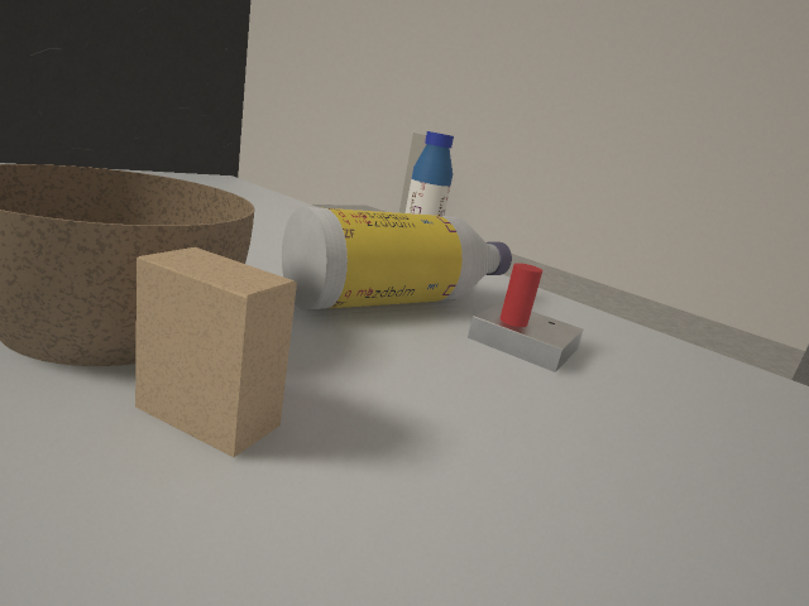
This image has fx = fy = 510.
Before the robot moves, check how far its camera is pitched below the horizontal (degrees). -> 19
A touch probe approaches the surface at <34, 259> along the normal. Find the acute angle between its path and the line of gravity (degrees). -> 86
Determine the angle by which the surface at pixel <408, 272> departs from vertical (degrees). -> 2
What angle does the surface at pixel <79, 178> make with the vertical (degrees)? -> 1
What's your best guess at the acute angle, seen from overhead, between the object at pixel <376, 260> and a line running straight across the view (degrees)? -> 35
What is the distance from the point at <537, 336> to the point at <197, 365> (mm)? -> 223
